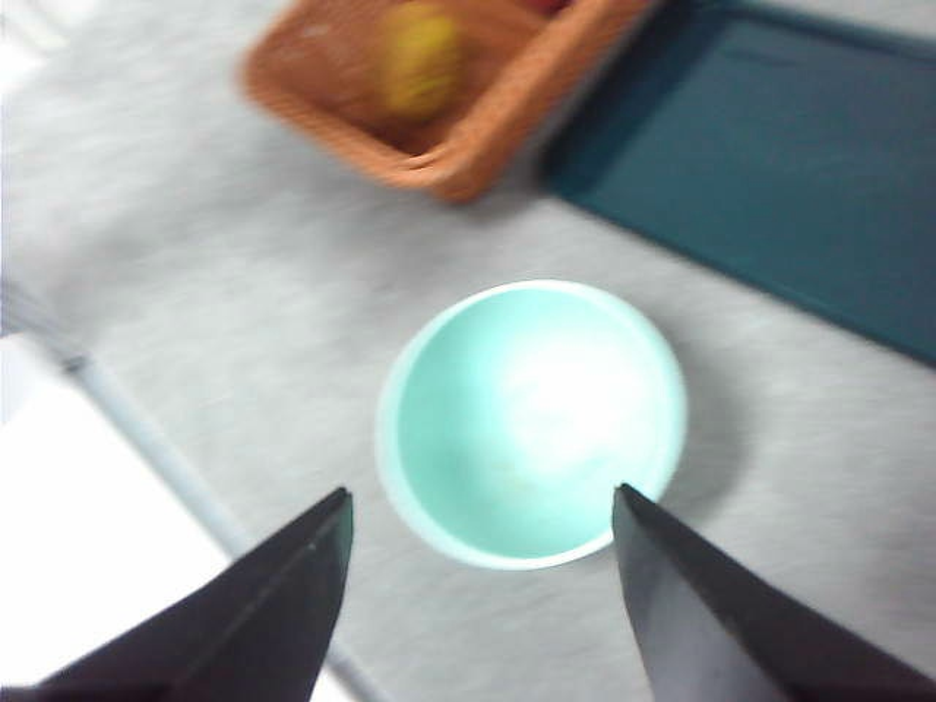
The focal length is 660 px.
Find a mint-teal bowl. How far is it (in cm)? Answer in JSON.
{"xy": [537, 398], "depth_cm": 32.0}
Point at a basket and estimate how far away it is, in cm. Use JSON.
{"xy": [307, 72], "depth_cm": 43.0}
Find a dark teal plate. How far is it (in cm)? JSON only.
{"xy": [758, 138], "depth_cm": 33.9}
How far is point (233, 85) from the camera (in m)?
0.509
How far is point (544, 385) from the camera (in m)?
0.321
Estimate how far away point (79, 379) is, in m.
0.431
